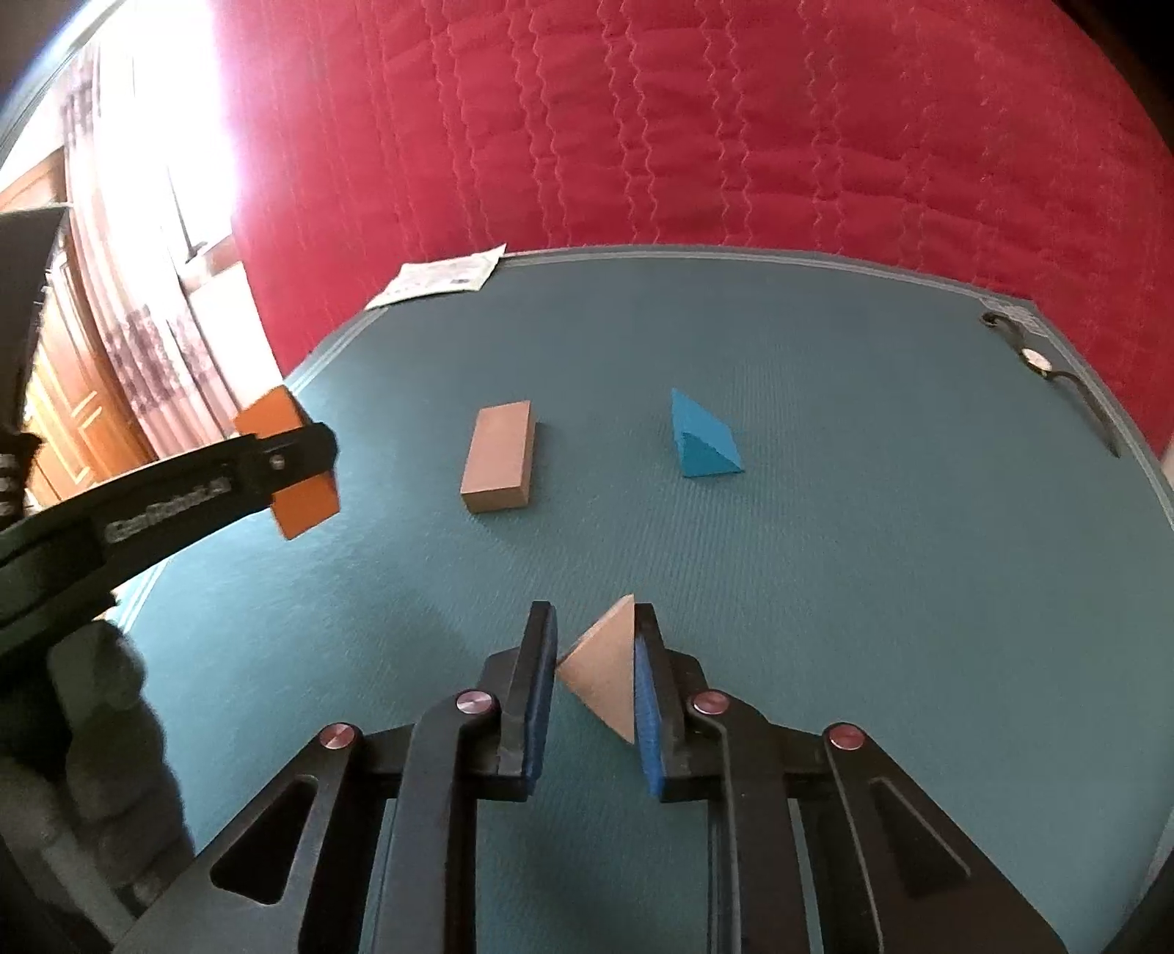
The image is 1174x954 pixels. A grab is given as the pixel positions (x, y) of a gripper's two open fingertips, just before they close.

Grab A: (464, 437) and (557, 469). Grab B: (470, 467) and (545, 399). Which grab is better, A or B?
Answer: A

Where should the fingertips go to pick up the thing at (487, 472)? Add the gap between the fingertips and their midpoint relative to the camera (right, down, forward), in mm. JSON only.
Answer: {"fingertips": [[456, 467], [555, 454]], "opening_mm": 49, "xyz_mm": [-38, -16, 207]}

